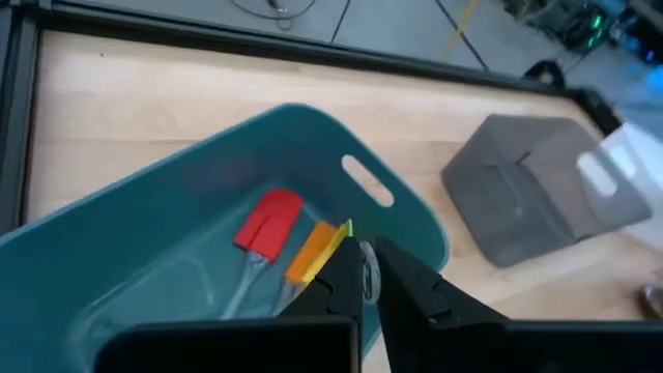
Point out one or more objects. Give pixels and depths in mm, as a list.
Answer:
- teal bin [123,217]: 159 mm

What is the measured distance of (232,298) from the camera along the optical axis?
0.699 feet

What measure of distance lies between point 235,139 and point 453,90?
0.394 metres

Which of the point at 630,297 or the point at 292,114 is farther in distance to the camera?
the point at 630,297

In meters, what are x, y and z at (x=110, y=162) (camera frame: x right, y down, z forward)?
(-0.152, -0.019, 0.225)

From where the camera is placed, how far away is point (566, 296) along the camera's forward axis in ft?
1.172

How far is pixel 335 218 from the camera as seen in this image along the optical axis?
0.270 metres

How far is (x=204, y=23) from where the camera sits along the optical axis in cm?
31.6

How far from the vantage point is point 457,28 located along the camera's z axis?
2.779 m

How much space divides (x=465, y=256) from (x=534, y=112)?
38.2 cm

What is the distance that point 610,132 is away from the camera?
0.638 m

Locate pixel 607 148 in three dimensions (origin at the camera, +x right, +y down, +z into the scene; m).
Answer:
(0.397, -0.060, 0.483)

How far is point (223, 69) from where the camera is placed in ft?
1.027

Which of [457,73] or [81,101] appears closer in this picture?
[81,101]

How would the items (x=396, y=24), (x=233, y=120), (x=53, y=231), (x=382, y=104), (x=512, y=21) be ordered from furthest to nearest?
(x=512, y=21), (x=396, y=24), (x=382, y=104), (x=233, y=120), (x=53, y=231)

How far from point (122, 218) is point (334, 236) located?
143 mm

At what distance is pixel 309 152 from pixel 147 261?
126 mm

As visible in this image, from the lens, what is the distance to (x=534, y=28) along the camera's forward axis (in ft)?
11.844
